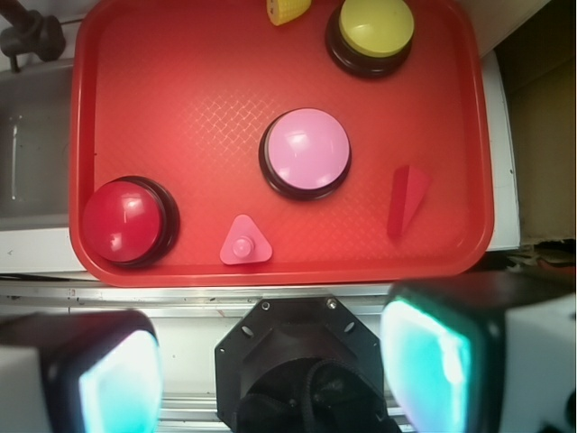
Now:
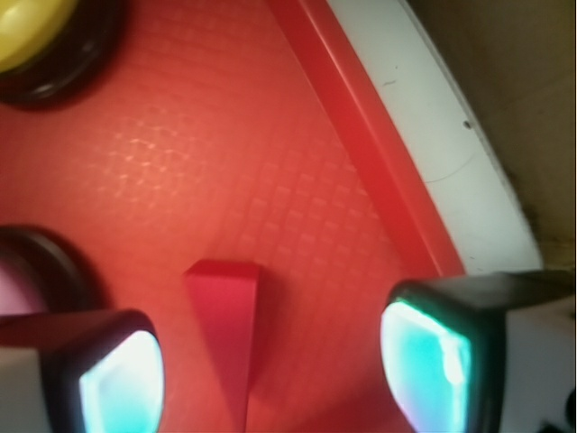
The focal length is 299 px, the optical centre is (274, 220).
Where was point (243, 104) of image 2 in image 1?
[440, 113]
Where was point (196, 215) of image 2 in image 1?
[405, 146]
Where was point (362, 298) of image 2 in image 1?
[456, 209]
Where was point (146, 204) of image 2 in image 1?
[387, 132]
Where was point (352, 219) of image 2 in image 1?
[463, 176]
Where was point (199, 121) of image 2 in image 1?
[421, 111]
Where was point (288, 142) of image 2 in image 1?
[451, 135]
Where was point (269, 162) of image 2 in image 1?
[441, 139]
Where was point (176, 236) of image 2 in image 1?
[394, 150]
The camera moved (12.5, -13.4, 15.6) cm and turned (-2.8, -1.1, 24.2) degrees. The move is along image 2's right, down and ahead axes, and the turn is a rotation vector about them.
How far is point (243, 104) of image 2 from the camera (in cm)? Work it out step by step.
Same point in image 1: (440, 113)
Lens distortion: too large to triangulate
Depth ≈ 12.9 cm
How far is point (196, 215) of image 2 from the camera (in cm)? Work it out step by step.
Same point in image 1: (405, 146)
Lens distortion: small
Corrected for the turn = (405, 146) rotated by (2.8, 1.1, -24.2) degrees = (368, 80)
Shift in x = 368 − 196 = 172 px
Pixels from centre = 368 − 274 = 94 px
Depth = (focal length × move right − pixels from centre × move ahead) ÷ shift = (299 × 12.5 − 94 × 15.6) ÷ 172 = (3737.5 − 1466.4) ÷ 172 = 2271.1 ÷ 172 = 13.2 cm
